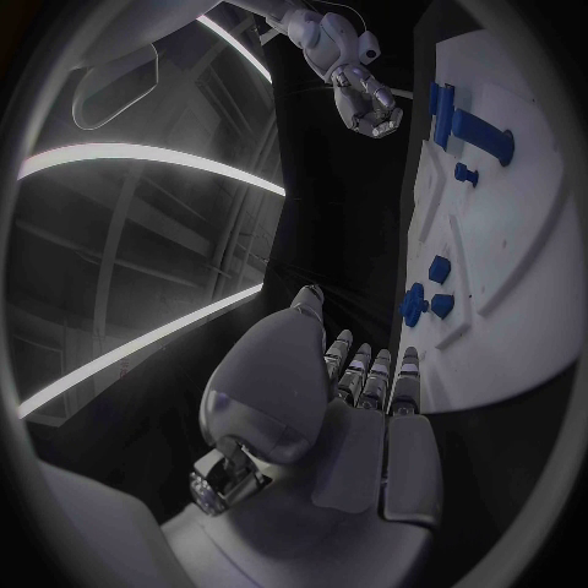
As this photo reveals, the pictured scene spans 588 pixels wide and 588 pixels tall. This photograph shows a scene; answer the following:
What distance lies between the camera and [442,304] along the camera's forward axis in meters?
0.101

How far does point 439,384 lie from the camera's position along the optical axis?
3.84 inches
